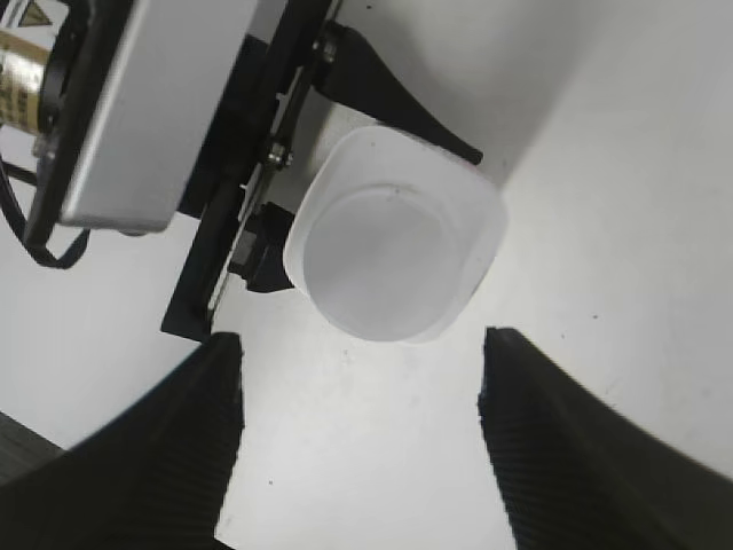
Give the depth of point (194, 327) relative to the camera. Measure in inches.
around 8.6 in
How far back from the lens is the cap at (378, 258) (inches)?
around 5.1 in
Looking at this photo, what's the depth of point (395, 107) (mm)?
around 197 mm
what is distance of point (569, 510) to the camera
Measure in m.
around 0.076 m
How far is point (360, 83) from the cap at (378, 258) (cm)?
around 8.3 cm
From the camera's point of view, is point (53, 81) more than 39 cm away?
no
